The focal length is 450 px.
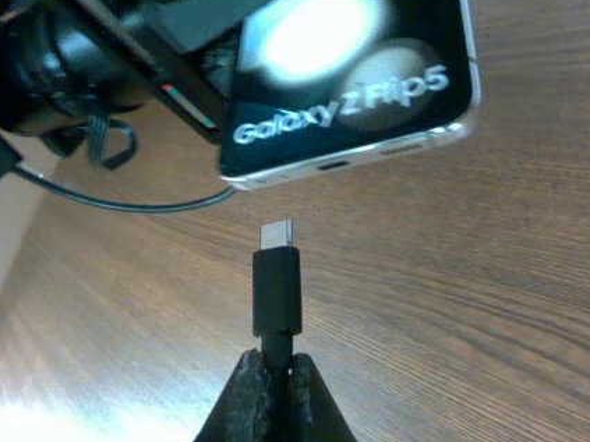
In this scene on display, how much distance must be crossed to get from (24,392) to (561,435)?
0.611 metres

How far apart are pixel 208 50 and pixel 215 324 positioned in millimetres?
264

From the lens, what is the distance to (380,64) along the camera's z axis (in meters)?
0.115

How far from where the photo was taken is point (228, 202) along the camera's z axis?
427 mm

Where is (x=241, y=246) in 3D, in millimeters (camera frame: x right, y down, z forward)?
(-46, 22, 393)

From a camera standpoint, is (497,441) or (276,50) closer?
(276,50)

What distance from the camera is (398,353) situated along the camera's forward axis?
26.8 cm

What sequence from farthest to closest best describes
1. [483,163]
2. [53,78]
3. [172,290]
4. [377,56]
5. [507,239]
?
[172,290] → [483,163] → [507,239] → [53,78] → [377,56]

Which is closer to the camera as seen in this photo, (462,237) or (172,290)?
(462,237)

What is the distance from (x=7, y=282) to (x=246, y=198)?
58.8cm

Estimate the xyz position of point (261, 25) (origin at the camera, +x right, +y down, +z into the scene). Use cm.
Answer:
(-1.1, -6.3, 14.3)

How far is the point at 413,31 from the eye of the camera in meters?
0.114

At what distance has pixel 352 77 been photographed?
11.8 centimetres

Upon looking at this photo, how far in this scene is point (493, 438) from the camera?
8.77 inches

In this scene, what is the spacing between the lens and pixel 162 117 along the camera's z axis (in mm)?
585

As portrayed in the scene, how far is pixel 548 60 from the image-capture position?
0.881 ft

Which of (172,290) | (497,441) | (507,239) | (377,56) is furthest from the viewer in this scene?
(172,290)

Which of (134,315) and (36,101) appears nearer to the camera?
(36,101)

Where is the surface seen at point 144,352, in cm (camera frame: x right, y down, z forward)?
(-14.5, 12.6, 43.3)

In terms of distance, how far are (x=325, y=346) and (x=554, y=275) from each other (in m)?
0.143

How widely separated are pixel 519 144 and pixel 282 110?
19.3cm

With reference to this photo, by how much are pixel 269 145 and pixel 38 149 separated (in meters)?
0.802

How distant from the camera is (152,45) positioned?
15.5 cm
